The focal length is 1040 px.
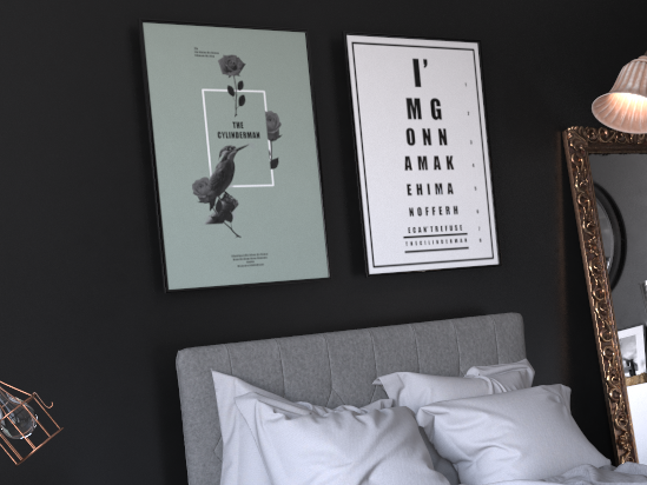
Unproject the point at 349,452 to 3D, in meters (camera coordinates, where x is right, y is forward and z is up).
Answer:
(0.09, 3.66, -0.74)

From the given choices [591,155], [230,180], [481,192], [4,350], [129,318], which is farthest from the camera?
[591,155]

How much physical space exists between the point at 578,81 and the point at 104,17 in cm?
257

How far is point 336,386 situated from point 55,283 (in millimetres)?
1226

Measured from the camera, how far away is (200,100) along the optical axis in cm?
423

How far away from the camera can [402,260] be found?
4.71m

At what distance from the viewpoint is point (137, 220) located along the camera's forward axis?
407 centimetres

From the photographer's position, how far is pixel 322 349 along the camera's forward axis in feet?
14.1

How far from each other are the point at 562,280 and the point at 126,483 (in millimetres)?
2500

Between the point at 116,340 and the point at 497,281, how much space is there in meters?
1.98

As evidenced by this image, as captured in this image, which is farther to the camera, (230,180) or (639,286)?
(639,286)

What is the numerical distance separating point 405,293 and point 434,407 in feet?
2.50

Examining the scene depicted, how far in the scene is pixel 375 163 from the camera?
15.3 ft

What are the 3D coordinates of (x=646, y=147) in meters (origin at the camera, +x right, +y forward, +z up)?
(1.68, 5.66, 0.49)

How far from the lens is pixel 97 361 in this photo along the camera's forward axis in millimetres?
3908

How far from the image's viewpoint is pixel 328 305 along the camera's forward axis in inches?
178

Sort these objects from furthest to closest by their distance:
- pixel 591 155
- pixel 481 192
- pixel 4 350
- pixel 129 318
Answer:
1. pixel 591 155
2. pixel 481 192
3. pixel 129 318
4. pixel 4 350

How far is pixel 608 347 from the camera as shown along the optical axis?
17.2ft

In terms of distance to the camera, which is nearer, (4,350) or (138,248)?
(4,350)

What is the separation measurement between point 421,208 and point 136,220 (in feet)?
4.53

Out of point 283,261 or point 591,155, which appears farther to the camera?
point 591,155

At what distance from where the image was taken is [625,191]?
5548 mm

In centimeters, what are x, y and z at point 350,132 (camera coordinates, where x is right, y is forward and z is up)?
(12, 468, 48)
